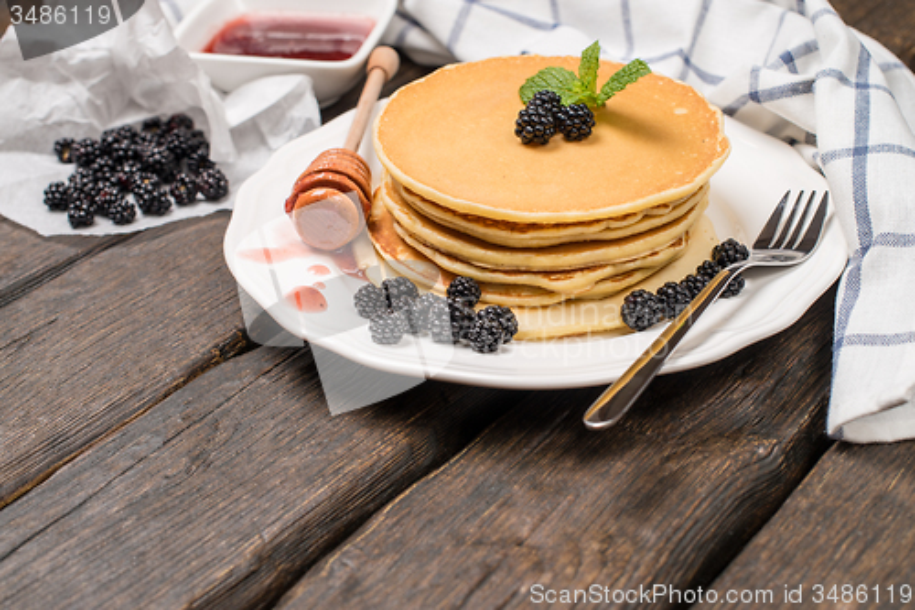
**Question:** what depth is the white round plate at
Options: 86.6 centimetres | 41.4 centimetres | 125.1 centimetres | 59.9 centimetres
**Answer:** 41.4 centimetres

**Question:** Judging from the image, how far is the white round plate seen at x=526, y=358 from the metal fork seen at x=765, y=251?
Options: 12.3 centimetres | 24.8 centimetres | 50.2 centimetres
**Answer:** 12.3 centimetres

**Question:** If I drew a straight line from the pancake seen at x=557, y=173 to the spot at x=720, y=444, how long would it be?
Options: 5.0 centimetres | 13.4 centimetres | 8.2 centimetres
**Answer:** 13.4 centimetres

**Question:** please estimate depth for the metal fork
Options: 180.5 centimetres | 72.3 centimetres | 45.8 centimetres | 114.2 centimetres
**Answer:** 45.8 centimetres

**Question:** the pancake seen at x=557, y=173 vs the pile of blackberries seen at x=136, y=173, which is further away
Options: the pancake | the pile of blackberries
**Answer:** the pile of blackberries

